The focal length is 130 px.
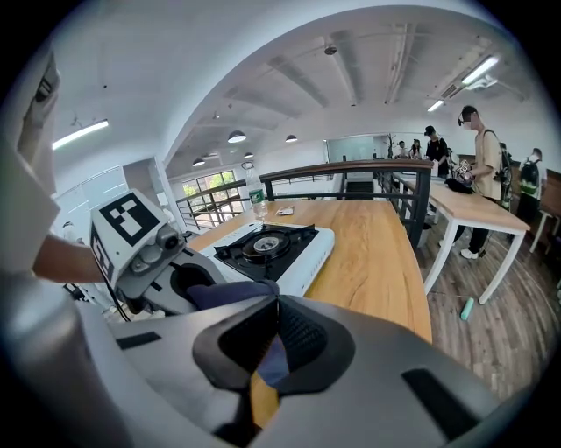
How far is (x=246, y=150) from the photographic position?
6.135 metres

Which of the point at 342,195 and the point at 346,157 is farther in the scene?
the point at 346,157

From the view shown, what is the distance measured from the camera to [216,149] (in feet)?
17.120

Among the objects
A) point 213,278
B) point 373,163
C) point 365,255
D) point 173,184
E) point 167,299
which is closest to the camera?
point 167,299

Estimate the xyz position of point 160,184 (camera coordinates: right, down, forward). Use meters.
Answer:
(-3.321, -1.256, 2.836)

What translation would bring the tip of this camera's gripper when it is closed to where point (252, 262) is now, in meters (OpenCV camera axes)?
(-0.053, 0.021, 0.175)

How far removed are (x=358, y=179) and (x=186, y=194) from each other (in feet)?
25.281

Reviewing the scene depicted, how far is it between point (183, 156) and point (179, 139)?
3.717m

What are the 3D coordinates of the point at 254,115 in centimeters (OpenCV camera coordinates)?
(-94.3, -417.7, 394.7)

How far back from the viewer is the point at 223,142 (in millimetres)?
5141

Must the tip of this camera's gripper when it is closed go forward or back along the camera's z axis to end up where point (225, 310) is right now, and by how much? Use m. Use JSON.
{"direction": "back", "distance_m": 0.034}

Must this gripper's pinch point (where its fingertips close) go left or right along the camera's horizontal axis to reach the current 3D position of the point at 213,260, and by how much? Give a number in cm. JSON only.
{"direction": "left", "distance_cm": 16.4}

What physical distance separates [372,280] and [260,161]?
7.507m

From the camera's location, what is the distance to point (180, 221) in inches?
128.54

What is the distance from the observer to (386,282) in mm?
237

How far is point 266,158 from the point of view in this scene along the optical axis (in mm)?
6423

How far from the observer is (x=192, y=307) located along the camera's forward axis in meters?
0.115

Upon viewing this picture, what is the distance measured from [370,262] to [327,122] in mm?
6338

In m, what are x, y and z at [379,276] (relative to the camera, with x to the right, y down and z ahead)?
(0.231, 0.111, 0.255)

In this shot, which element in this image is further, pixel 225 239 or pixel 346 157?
pixel 346 157

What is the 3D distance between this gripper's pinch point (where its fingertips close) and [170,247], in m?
0.129

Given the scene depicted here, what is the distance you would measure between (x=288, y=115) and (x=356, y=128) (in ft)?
9.138

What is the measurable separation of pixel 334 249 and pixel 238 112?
5.195 metres

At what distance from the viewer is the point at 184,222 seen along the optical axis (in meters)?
3.428

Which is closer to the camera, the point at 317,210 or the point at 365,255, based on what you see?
the point at 365,255

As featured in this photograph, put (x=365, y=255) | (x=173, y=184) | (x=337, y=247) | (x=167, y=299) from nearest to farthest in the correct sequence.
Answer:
(x=167, y=299) → (x=365, y=255) → (x=337, y=247) → (x=173, y=184)

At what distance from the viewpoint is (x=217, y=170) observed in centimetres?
575.7
